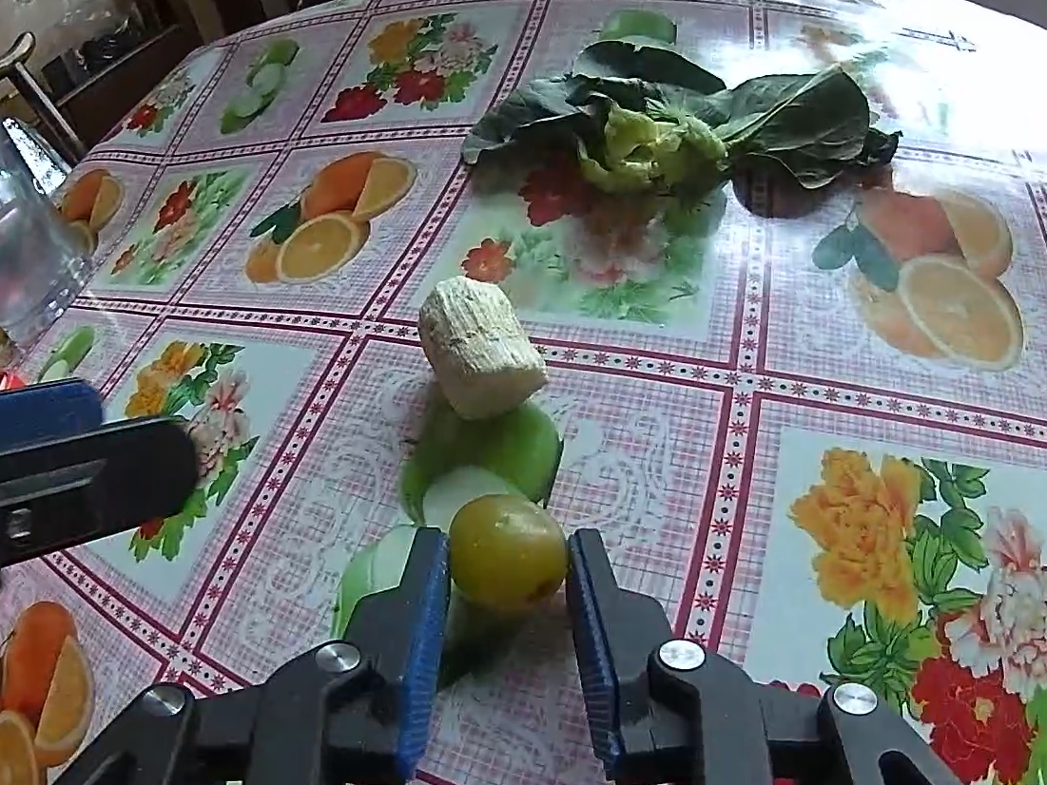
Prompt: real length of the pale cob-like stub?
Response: Around 4.1 cm, longest side.

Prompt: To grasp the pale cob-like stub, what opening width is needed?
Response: About 2.6 cm across.

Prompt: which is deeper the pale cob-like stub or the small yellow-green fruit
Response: The pale cob-like stub, I'd say.

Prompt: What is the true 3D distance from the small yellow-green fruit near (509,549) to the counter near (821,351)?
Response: ~10.6 cm

